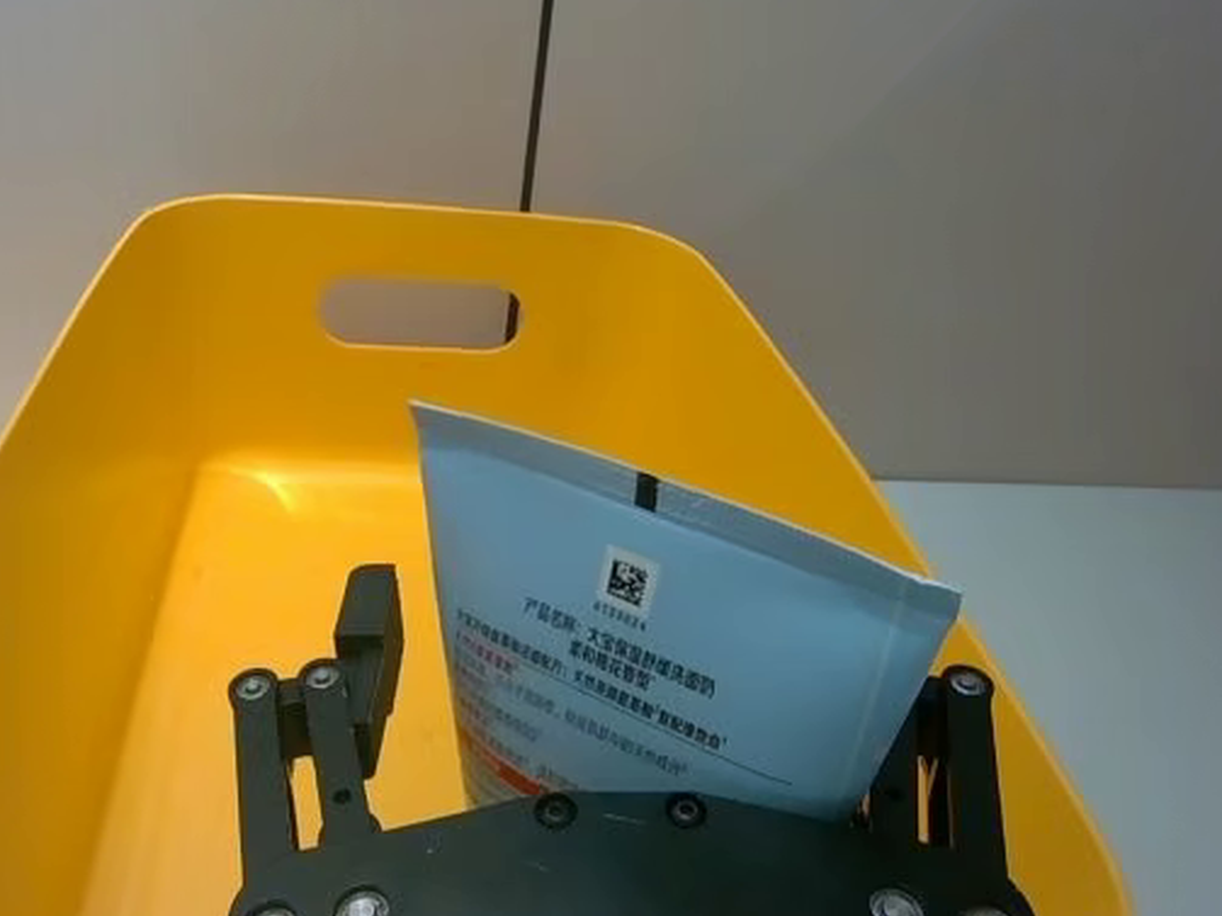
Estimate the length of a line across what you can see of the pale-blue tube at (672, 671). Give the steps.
Physical span ≈ 6.7 cm
Edge pixels: (438, 597), (890, 740)
Apparent span = √((890 − 438)² + (740 − 597)²) = 474 px
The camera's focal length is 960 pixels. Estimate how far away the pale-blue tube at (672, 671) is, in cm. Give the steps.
Distance from the camera = focal length × physical span / apparent span = 960 × 6.7 / 474 = 13.6 cm
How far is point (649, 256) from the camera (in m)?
0.370
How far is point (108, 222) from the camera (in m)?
0.369
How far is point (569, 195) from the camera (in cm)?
38.7
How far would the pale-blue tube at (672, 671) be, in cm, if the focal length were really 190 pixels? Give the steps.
Distance from the camera = focal length × physical span / apparent span = 190 × 6.7 / 474 = 2.7 cm
